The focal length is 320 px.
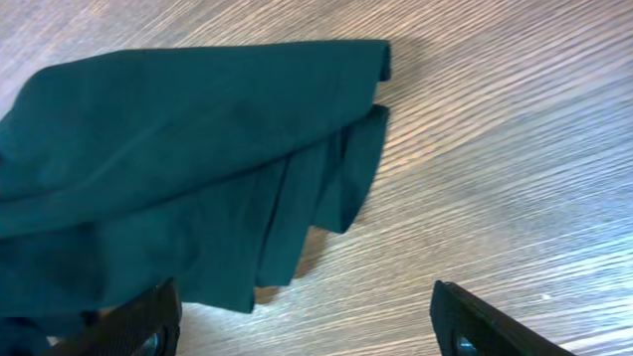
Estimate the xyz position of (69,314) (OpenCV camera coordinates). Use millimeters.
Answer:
(-183, 101, 234)

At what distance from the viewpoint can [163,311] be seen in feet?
0.269

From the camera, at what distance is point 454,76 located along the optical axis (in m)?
0.177

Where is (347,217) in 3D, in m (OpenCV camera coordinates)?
(0.018, 0.023, 0.191)

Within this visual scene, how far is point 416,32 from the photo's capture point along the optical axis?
0.181 metres

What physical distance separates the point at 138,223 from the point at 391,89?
0.187m

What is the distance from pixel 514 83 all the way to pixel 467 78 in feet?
0.076

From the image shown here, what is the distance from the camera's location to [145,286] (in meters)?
0.218

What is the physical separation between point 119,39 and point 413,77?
0.709 ft

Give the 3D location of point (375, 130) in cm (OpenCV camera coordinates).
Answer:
(3.4, -2.7, 18.8)

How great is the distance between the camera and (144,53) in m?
0.219

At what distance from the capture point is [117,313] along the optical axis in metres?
0.069

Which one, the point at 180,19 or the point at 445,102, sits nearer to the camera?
the point at 445,102

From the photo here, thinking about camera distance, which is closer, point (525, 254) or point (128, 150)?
point (525, 254)

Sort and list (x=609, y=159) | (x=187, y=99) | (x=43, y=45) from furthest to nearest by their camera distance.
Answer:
(x=43, y=45) > (x=187, y=99) > (x=609, y=159)

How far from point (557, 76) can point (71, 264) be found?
1.065ft

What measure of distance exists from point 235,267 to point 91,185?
0.111m

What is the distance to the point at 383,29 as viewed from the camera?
186 mm

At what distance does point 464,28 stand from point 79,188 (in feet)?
0.843

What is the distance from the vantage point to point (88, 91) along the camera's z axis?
8.54 inches

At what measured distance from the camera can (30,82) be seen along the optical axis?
0.740ft

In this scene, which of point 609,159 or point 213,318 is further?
point 213,318

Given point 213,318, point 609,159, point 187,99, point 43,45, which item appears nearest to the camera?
point 609,159
